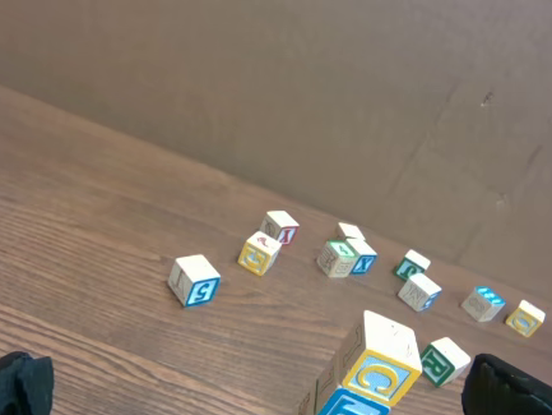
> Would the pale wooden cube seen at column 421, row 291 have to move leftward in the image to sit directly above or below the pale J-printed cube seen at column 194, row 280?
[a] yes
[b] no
a
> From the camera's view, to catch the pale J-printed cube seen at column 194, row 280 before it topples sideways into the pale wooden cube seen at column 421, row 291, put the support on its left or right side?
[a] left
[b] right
b
